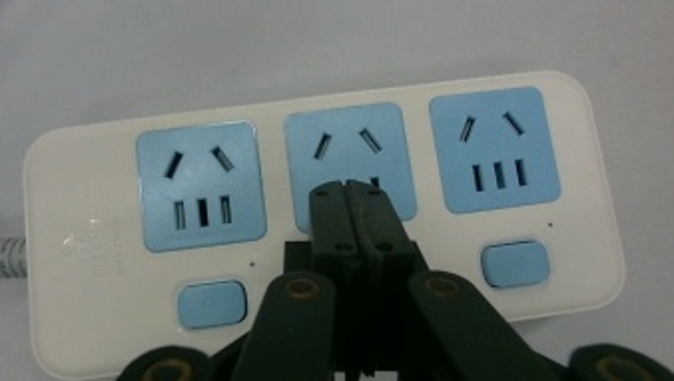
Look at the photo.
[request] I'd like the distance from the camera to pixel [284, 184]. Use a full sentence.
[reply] Looking through the camera, pixel [284, 184] is about 0.124 m away.
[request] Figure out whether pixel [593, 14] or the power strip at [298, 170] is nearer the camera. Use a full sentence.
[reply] In the comparison between the power strip at [298, 170] and pixel [593, 14], the closer to the camera is the power strip at [298, 170].
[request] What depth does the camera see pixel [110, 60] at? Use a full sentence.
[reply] The estimated depth of pixel [110, 60] from the camera is 0.154 m.
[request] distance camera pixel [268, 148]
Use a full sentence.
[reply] The picture puts pixel [268, 148] at a depth of 0.124 m.
